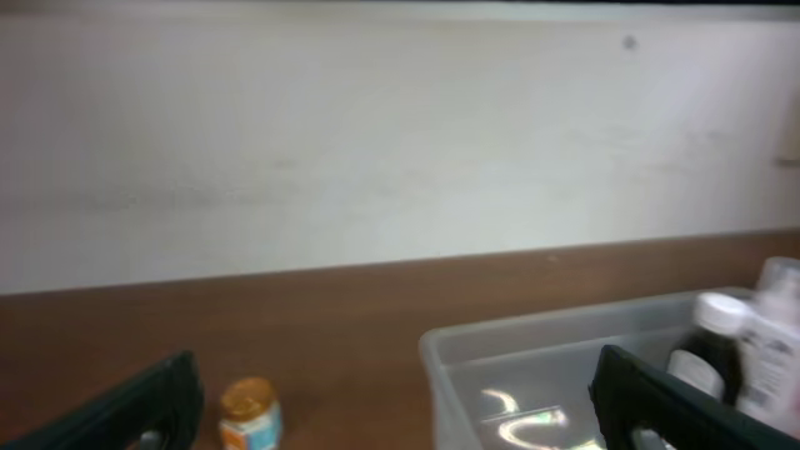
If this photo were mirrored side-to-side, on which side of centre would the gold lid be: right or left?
right
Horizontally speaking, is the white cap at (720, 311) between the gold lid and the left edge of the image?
no
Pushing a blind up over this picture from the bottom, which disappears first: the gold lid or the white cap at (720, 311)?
the gold lid
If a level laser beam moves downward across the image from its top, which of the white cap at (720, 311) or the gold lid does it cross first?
the white cap
